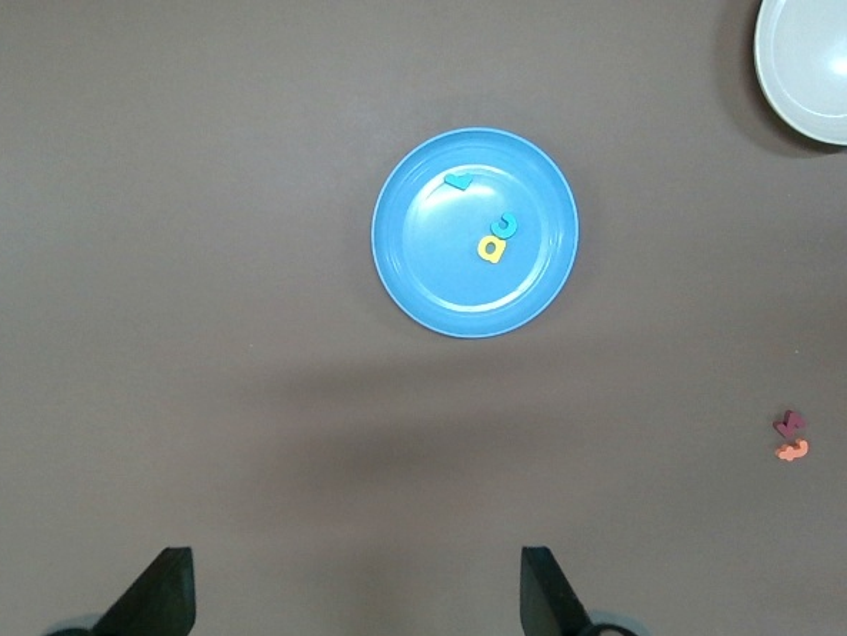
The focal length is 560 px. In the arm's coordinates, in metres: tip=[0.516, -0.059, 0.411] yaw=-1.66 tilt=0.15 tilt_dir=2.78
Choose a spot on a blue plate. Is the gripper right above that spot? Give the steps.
Blue plate: at (473, 227)
Going straight down, the gripper lands at: (400, 316)
Error right in the image ≈ 0.074 m
Error up in the image ≈ 0.087 m
Image right, in the arm's axes = (cos(yaw), sin(yaw)) = (cos(-1.66), sin(-1.66)) = (-0.089, -0.996)
Image up, in the arm's axes = (-sin(yaw), cos(yaw)) = (0.996, -0.089)
Move = error right * image right + error up * image up = 0.074 * (-0.089, -0.996) + 0.087 * (0.996, -0.089) = (0.080, -0.081) m
Goal = tip + move = (0.516, -0.059) + (0.080, -0.081) = (0.596, -0.140) m
Length of the move = sqrt(0.080^2 + (-0.081)^2) = 0.114 m
Lined up (within 0.02 m)? 0.114 >= 0.02, so no
